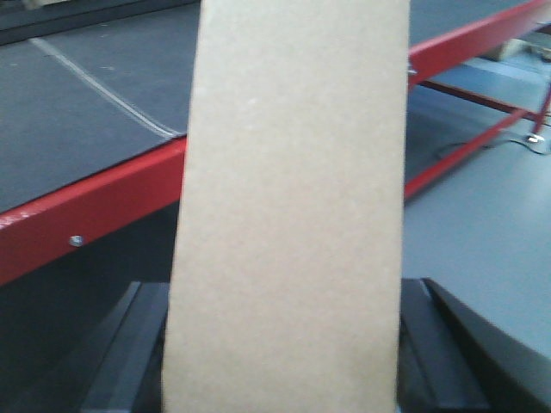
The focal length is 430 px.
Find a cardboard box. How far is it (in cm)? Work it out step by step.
Location: (293, 172)
Edges: (180, 202), (402, 210)
Size in the image = sqrt((402 - 180)^2 + (210 - 202)^2) = 222 px
Physical size: about 4.8 cm
Distance from the camera = focal length * physical size / size in the image = 430 * 4.8 / 222 = 9.3 cm
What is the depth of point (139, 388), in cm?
7.3
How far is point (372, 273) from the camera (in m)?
0.089
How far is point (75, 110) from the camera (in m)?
0.899
